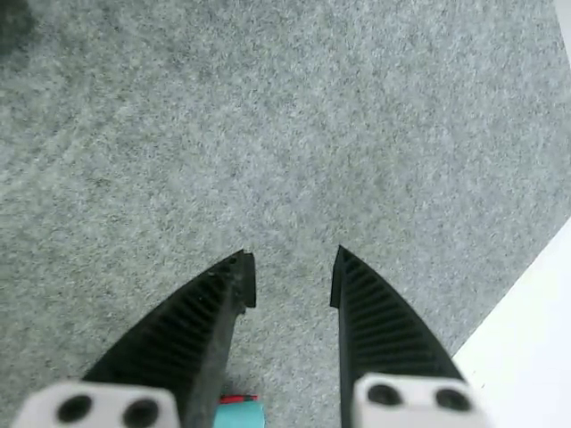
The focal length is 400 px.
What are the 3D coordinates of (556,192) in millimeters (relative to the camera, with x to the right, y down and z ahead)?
(275, -17, 405)

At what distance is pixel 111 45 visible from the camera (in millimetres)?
203

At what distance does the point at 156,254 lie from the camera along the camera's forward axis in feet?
0.780

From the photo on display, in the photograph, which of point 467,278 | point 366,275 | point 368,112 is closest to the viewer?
point 366,275

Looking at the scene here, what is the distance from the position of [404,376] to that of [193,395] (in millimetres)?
42

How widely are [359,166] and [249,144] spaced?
0.284 feet

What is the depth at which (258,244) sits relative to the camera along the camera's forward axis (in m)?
0.267

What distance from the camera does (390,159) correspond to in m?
0.300

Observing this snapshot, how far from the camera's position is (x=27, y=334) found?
0.705 feet

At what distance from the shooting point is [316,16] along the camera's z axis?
0.249 meters

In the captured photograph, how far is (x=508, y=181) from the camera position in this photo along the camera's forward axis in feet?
1.204

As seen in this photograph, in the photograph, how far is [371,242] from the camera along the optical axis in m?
0.312

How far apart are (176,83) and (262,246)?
11.4 cm

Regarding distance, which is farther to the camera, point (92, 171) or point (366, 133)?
point (366, 133)

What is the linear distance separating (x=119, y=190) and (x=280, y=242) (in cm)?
10.8

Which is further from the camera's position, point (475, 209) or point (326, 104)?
point (475, 209)

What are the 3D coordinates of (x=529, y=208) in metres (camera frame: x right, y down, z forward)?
(0.238, -0.001, 0.389)

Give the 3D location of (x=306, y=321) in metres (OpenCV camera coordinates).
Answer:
(0.019, 0.084, 0.300)

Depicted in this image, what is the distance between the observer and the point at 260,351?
0.947 feet

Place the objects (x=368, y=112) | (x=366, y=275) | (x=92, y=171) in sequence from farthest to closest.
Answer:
(x=368, y=112) → (x=92, y=171) → (x=366, y=275)

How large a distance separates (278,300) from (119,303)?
0.345 feet

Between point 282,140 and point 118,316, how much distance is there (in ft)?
0.472
